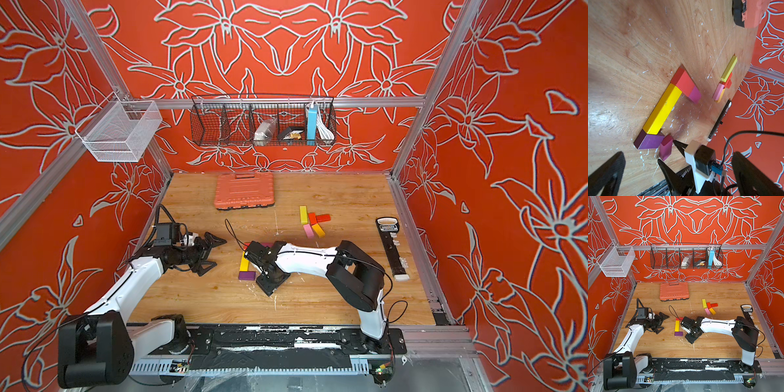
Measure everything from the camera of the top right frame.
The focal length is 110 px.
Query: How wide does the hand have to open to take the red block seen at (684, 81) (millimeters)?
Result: 30 millimeters.
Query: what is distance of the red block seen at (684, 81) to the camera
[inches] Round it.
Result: 8 inches.
